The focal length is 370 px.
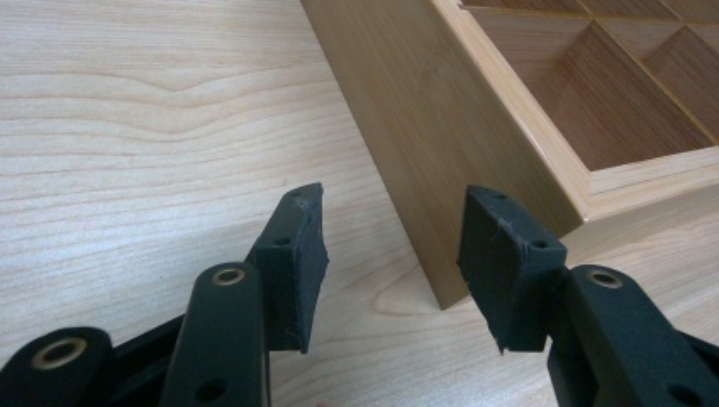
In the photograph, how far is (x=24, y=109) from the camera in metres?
0.14

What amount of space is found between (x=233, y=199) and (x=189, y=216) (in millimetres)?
17

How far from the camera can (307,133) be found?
172 millimetres

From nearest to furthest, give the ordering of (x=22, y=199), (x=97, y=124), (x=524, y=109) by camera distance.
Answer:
(x=524, y=109) → (x=22, y=199) → (x=97, y=124)

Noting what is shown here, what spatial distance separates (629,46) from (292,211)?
18.6 cm

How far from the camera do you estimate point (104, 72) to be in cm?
15.9

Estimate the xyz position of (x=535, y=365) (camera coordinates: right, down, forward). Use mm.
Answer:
(68, 63, 142)

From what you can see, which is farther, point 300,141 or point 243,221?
point 300,141

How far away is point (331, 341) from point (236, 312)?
0.242ft

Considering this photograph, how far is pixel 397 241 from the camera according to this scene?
0.15 meters

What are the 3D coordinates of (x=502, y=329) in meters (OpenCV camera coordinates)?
(0.031, 0.027, 0.080)

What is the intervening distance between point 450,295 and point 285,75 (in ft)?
0.44

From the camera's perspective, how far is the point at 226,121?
0.534 ft

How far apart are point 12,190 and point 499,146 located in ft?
0.52

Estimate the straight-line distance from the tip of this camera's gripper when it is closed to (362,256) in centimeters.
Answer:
3.7

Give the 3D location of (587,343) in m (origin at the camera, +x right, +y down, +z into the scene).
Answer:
(0.037, 0.022, 0.059)

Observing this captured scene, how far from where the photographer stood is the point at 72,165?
13.4 cm

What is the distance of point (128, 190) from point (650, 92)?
196 millimetres

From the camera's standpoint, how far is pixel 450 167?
0.12 m

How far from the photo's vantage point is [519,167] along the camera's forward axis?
0.323 ft

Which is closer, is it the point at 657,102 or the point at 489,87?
the point at 489,87

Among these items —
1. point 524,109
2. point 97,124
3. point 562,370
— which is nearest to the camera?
point 562,370

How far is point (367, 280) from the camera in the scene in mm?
142

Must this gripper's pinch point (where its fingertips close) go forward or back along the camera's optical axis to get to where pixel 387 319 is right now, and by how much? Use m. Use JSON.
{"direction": "forward", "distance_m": 0.022}

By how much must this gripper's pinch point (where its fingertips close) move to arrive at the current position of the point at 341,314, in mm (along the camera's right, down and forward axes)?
(-16, 32, 19)

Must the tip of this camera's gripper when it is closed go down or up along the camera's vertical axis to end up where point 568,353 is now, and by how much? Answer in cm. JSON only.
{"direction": "down", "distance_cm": 2.0}

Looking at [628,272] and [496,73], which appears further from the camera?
[628,272]
